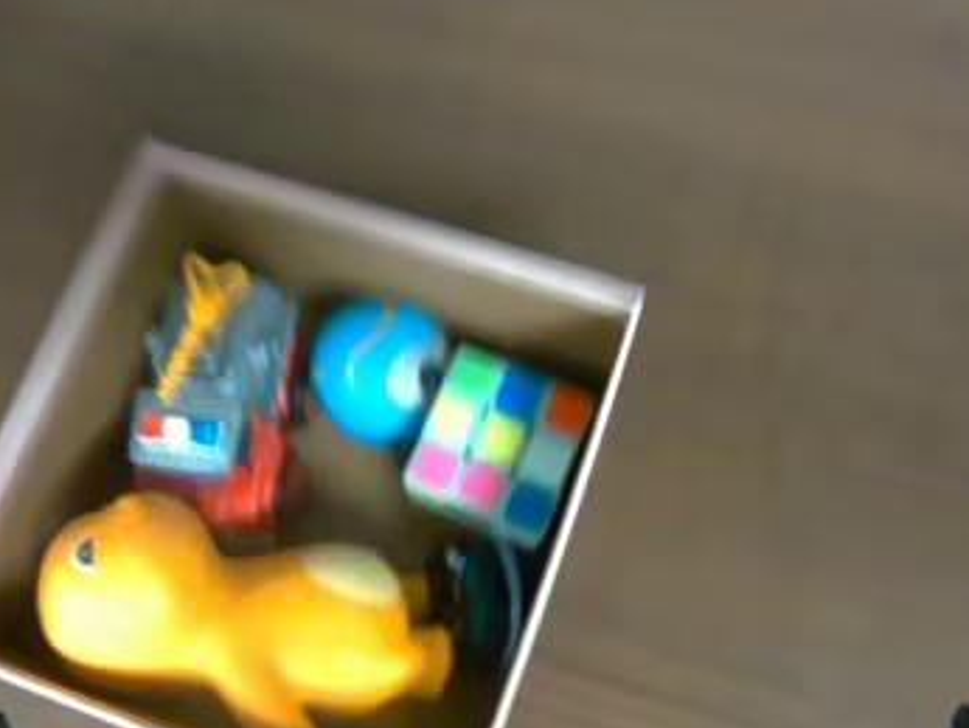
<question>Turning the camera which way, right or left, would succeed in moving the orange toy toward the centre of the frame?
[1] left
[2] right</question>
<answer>1</answer>
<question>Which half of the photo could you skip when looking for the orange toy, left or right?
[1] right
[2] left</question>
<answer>1</answer>
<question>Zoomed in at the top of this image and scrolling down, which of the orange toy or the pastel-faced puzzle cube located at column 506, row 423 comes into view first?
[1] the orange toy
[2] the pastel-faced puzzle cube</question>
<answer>2</answer>
